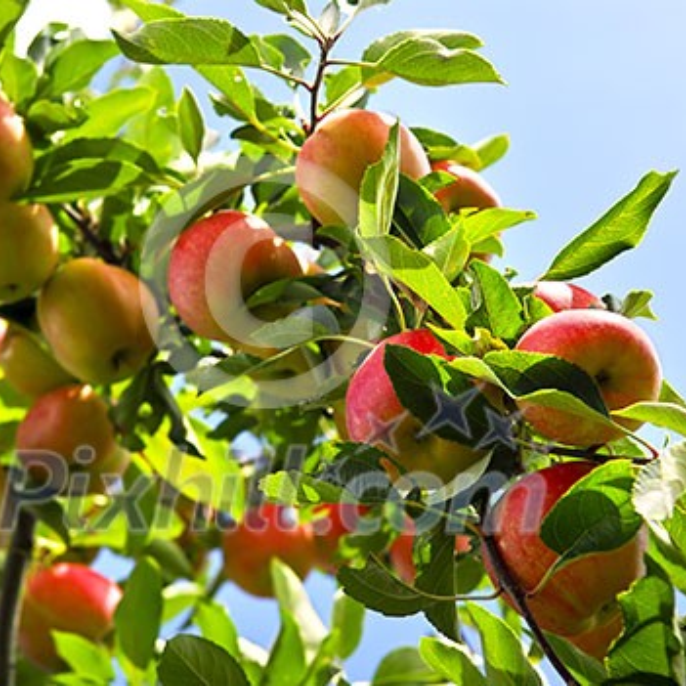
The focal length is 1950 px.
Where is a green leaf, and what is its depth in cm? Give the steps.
Location: (188, 43)
Edge pixels: (116, 40), (257, 47)
Apparent size = √((257 - 116)² + (47 - 40)²) = 141 px
Physical size ≈ 7.4 cm
Distance = focal length × physical size / apparent size = 1950 × 7.4 / 141 = 102.3 cm
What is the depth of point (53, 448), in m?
1.308
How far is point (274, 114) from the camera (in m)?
1.117
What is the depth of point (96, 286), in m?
1.248
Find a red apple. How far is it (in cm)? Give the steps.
Location: (534, 557)
Edge pixels: (513, 485), (604, 626)
Apparent size = √((604 - 513)² + (626 - 485)²) = 168 px
Physical size ≈ 7.5 cm
Distance = focal length × physical size / apparent size = 1950 × 7.5 / 168 = 87.1 cm
